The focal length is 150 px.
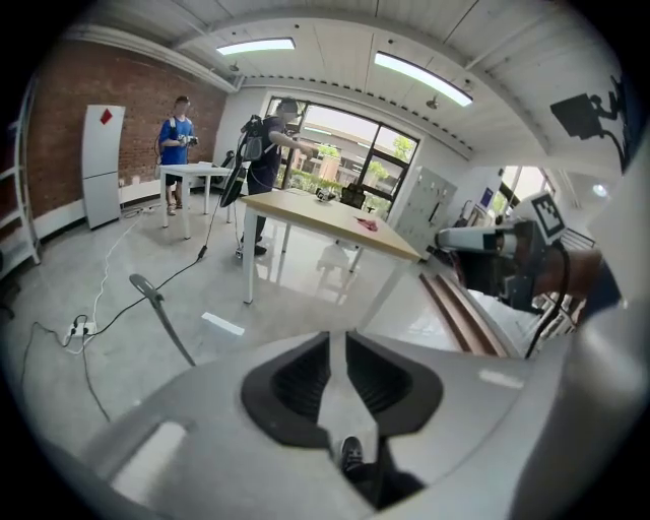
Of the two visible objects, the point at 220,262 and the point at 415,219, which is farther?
the point at 415,219

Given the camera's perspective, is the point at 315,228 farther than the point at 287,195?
No

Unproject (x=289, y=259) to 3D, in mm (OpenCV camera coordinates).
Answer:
(-355, 9, 1346)

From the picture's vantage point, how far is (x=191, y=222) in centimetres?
125.3

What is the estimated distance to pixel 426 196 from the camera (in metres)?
2.422

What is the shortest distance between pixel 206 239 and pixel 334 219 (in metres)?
1.195

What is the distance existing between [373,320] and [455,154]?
11.810ft

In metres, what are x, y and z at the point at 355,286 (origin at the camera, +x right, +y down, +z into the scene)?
(0.233, 0.252, 1.329)

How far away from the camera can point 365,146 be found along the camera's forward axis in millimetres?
2862

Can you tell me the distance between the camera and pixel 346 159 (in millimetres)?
3059

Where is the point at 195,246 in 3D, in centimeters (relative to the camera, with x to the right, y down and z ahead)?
(-110.7, -10.1, 102.5)

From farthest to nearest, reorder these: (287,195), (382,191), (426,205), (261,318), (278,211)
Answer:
(382,191), (426,205), (287,195), (261,318), (278,211)

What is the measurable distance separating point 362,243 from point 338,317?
0.554 m

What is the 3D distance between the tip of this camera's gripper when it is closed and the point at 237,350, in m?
0.752

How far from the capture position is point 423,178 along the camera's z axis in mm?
2283

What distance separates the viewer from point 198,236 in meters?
1.139

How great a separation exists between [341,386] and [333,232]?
0.735 meters

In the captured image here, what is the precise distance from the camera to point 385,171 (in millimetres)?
2976

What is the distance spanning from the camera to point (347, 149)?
116.37 inches

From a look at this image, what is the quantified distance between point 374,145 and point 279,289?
3409 millimetres

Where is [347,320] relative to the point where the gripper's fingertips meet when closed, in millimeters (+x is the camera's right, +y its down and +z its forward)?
(114, 364, 873)

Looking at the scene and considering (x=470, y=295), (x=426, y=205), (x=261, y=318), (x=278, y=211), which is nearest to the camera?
(x=278, y=211)

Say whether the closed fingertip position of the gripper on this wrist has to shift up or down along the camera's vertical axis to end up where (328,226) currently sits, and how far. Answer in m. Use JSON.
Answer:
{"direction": "up", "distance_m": 0.194}

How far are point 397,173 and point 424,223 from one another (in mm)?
1281

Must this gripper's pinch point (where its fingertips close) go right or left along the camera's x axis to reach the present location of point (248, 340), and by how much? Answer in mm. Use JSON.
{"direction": "left", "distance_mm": 409}

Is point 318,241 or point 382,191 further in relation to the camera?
point 382,191

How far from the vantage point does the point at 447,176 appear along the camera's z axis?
8.017 feet
